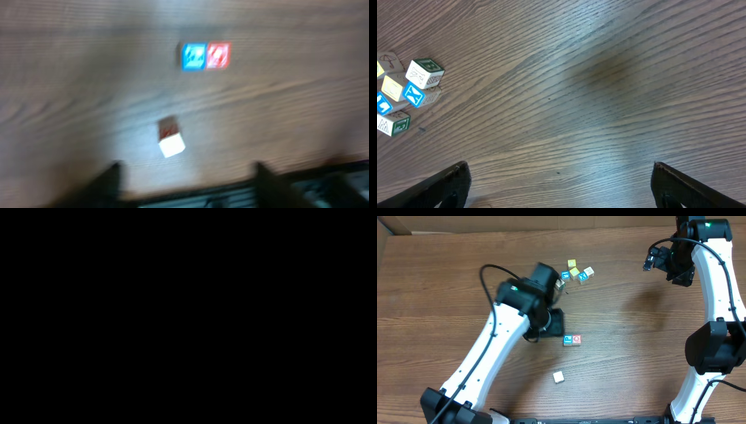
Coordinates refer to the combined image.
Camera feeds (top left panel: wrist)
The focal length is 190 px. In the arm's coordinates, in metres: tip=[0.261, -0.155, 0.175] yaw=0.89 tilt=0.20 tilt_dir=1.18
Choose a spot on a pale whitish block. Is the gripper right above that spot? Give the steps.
Pale whitish block: at (172, 144)
Going straight down, the gripper lands at: (160, 77)
Error right in the picture ≈ 0.012 m
Error up in the picture ≈ -0.092 m
Picture right, in the arm's axes = (cos(yaw), sin(yaw)) = (cos(0.89), sin(0.89)) = (0.629, 0.777)
Picture up, in the arm's axes = (-sin(yaw), cos(yaw)) = (-0.777, 0.629)
Move = error right × picture right + error up × picture up = 0.012 × (0.629, 0.777) + (-0.092) × (-0.777, 0.629) = (0.079, -0.049) m
Target = tip + move = (0.261, -0.155) + (0.079, -0.049) = (0.340, -0.204) m
Distance to move = √(0.079² + (-0.049)²) = 0.093 m
Lined up (within 0.02 m)? 0.093 ≥ 0.02, so no
